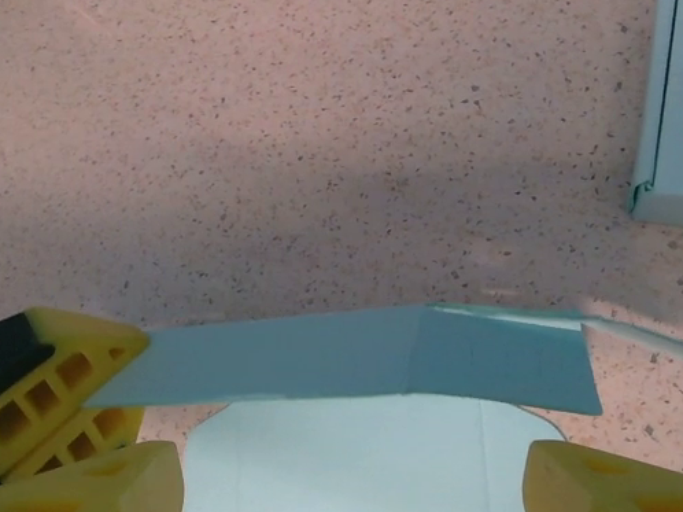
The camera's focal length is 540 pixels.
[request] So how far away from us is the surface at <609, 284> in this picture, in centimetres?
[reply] Somewhere near 25.1 centimetres.
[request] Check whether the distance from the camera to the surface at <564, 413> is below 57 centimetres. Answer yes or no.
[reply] Yes.
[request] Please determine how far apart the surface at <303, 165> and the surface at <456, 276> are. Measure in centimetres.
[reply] The distance is about 11.8 centimetres.
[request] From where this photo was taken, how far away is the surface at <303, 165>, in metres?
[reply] That's 0.331 metres.
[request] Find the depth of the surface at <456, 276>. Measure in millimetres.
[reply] Its depth is about 280 millimetres.
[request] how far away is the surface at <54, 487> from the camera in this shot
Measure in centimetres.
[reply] It's 7.3 centimetres away.
